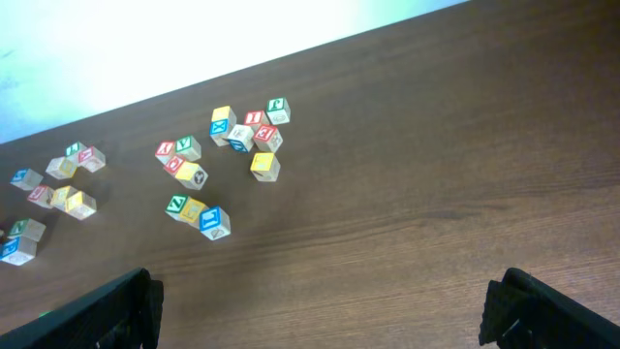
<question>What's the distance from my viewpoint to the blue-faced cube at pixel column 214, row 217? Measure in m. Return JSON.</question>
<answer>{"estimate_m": 0.419}</answer>
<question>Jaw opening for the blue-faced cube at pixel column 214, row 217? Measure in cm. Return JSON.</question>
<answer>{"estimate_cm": 4.0}</answer>
